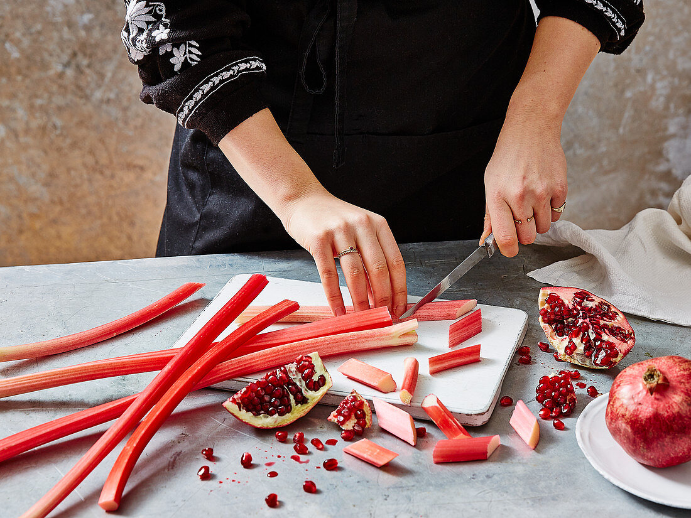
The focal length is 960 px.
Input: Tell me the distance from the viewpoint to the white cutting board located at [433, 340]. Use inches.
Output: 34.1
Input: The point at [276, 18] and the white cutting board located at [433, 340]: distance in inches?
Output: 14.2
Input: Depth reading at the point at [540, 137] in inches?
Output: 36.5
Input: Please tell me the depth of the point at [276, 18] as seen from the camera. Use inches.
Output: 37.8
